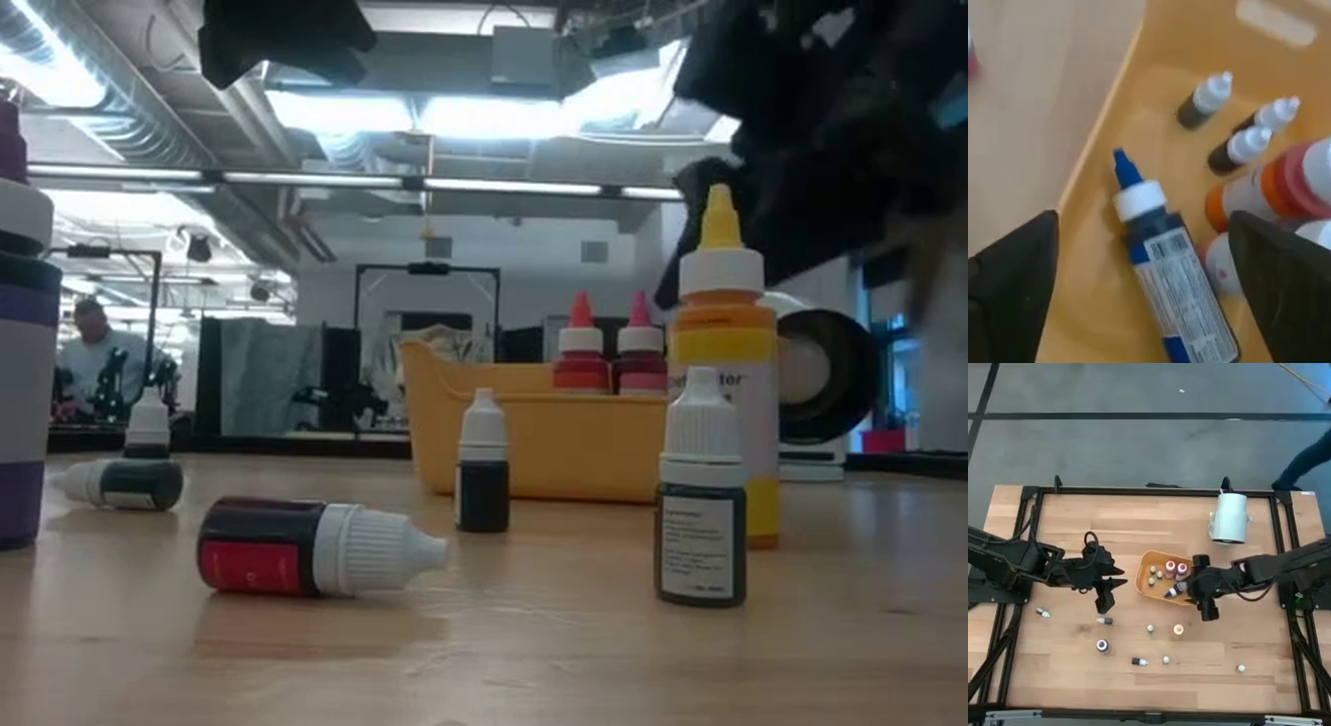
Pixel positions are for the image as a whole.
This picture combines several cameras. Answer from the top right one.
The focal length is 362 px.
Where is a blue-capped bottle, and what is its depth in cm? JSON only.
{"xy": [1170, 271], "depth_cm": 16.9}
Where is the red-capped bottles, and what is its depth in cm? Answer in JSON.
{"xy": [1316, 177], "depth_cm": 14.1}
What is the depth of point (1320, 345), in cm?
6.8
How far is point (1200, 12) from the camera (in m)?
0.206
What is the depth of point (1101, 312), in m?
0.191
